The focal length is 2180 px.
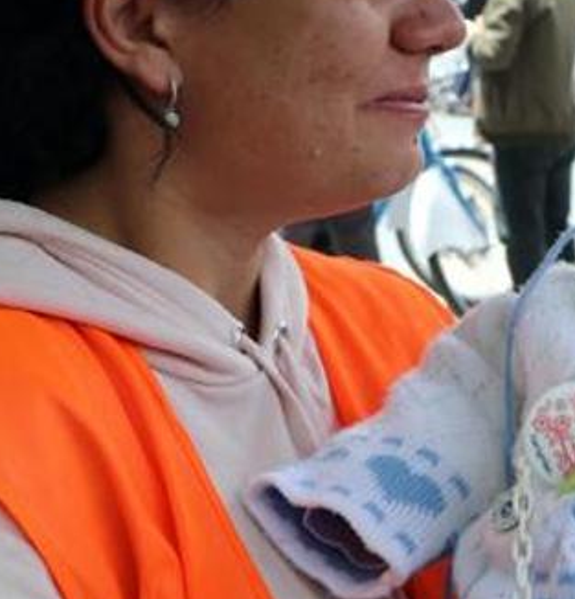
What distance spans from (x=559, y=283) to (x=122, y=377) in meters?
0.52

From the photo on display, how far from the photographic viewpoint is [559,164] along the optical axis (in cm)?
928

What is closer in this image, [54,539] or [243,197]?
[54,539]

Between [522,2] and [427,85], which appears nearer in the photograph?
[427,85]

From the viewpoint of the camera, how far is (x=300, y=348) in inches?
75.1

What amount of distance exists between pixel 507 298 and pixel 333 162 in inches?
12.6

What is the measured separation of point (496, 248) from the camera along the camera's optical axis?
1165cm

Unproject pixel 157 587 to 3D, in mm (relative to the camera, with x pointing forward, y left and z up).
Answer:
(1518, 91, -201)

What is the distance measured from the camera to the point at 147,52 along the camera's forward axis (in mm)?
1730

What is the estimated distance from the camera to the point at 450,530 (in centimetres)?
182

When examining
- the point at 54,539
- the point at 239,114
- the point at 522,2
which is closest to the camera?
the point at 54,539

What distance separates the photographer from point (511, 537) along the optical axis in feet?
5.73

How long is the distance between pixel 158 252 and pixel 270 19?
21 cm

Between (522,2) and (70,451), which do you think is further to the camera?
(522,2)

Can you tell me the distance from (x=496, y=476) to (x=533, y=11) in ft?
23.9

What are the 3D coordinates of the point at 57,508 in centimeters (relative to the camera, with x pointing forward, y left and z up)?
(149, 16, -14)

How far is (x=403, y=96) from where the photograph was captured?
178 cm

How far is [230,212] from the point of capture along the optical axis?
180 centimetres

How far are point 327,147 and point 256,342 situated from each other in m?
0.19

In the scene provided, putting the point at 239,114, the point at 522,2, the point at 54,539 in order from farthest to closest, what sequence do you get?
the point at 522,2, the point at 239,114, the point at 54,539

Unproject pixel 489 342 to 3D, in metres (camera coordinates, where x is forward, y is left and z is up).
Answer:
(1.97, -0.18, -0.04)

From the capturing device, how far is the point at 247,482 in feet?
5.52

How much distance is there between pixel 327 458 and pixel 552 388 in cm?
23
